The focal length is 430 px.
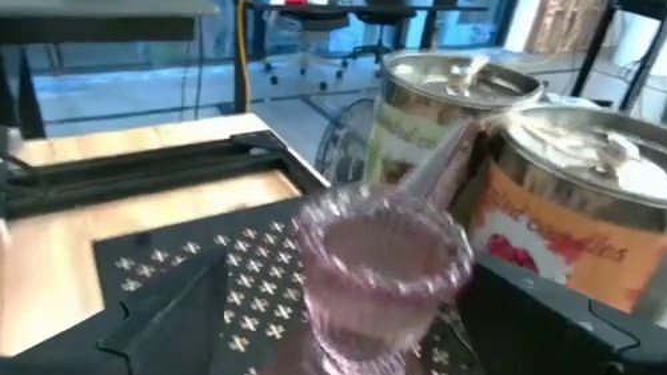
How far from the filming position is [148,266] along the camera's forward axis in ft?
0.647

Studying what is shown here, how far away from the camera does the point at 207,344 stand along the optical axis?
0.288ft

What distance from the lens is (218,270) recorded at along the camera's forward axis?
93 millimetres

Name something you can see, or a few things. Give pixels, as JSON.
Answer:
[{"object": "holder", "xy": [386, 267]}]

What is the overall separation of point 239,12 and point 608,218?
2114 millimetres

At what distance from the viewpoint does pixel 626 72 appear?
3.560 m

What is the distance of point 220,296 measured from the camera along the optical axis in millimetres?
95

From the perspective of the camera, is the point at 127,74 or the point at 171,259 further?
the point at 127,74

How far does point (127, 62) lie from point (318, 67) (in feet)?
4.977

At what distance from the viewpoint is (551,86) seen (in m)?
3.587

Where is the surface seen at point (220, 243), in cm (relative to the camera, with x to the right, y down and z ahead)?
(-5.8, 2.9, 21.9)

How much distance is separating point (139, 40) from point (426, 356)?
0.697 metres

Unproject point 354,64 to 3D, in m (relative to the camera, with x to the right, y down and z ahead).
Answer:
(0.178, -1.085, 3.838)

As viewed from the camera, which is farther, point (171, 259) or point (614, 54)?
point (614, 54)

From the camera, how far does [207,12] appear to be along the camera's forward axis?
28.17 inches

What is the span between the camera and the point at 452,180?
17.2cm

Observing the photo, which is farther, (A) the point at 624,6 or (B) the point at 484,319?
(A) the point at 624,6

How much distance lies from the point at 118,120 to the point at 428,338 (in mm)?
2686
